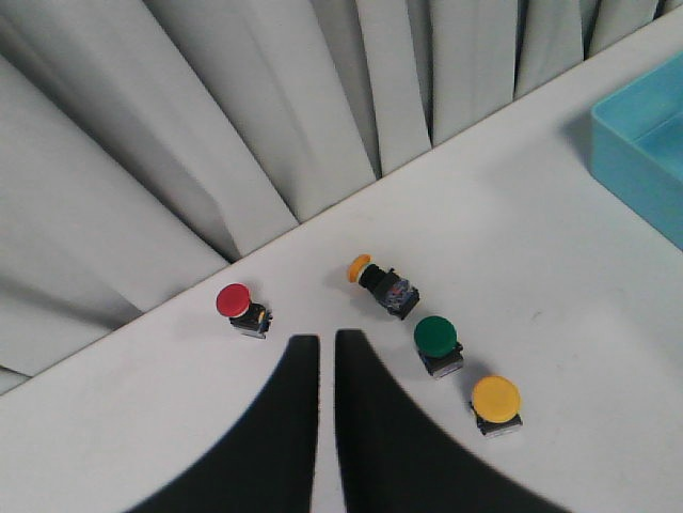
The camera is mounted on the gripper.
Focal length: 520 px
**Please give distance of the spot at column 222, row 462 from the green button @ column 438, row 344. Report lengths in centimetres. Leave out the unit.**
42.4

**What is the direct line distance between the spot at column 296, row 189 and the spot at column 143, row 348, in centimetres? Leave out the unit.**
27.3

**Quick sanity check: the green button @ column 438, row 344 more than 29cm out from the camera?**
Yes

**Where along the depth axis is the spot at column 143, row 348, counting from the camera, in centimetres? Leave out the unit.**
65.3

